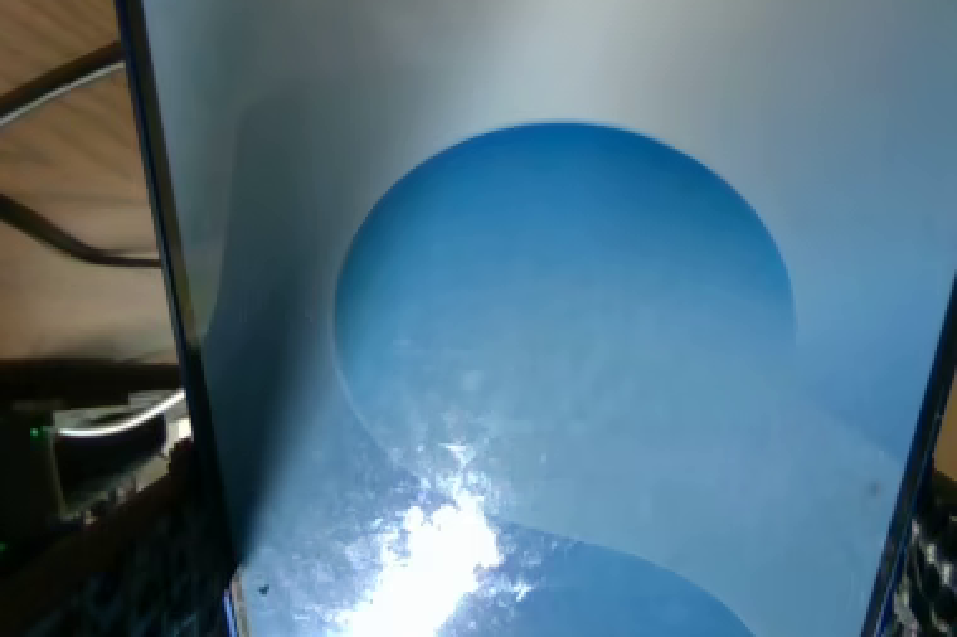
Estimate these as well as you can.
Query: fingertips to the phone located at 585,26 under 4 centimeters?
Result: No.
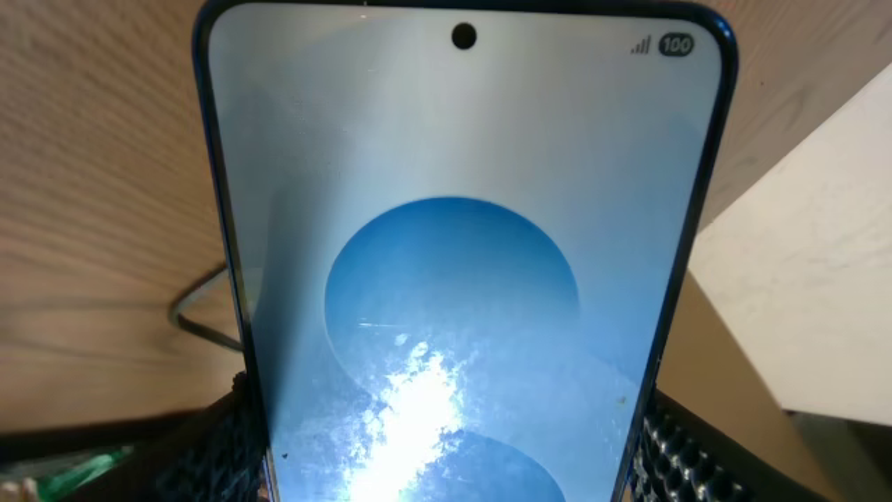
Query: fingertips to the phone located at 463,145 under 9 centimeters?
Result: Yes.
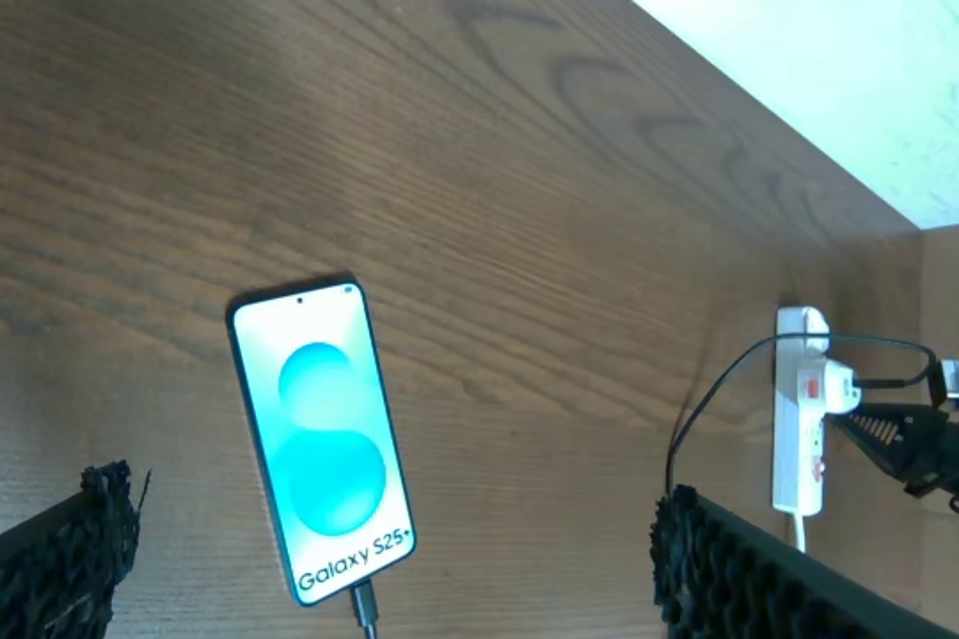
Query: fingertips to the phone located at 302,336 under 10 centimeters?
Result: No.
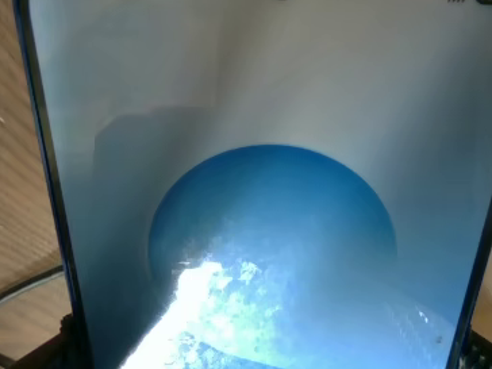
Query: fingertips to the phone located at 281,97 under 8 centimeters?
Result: Yes.
